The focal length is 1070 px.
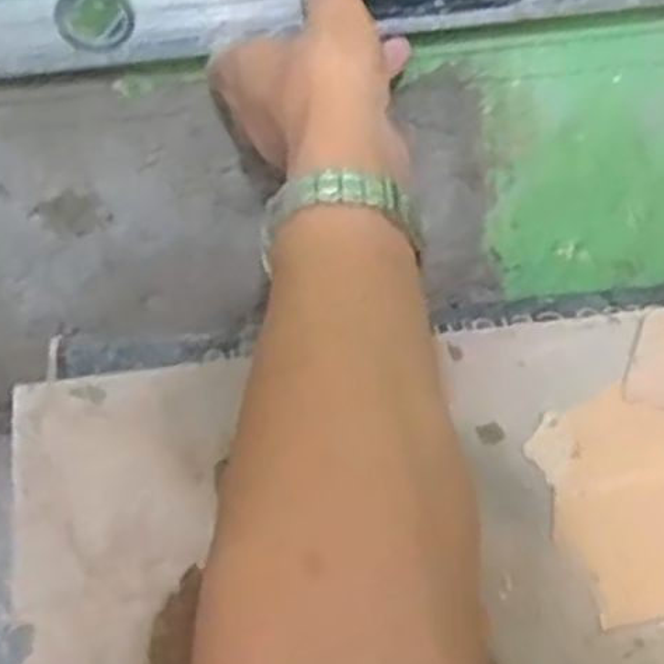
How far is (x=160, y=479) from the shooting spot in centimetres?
45.6

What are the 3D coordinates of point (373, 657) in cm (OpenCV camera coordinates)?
(1.0, 8.2, 26.3)

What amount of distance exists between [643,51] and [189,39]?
24.9 cm

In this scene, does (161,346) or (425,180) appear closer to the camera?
(161,346)

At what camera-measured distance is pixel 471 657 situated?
0.910ft

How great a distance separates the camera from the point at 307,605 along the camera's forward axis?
26.9 cm

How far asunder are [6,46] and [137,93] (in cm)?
7.5

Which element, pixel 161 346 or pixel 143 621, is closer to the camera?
pixel 143 621

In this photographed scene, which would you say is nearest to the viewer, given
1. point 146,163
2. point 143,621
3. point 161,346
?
point 143,621

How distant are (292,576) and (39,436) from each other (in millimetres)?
232

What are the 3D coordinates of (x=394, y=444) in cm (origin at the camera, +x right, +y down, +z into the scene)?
(1.8, 3.3, 30.5)

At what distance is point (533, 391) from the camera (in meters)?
0.498

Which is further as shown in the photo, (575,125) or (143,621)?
(575,125)

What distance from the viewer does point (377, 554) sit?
0.931 ft

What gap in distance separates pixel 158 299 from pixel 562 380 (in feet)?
0.965

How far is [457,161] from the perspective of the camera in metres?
0.643

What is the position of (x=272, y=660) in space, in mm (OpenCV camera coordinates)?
(-15, 81, 259)

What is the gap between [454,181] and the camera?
652mm

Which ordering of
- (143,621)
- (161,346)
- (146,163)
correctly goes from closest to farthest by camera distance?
(143,621)
(161,346)
(146,163)

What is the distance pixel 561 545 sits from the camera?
0.440 meters

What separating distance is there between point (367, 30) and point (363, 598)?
27.8 centimetres

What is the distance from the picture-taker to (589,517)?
0.450 meters

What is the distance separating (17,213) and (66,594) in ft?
0.962
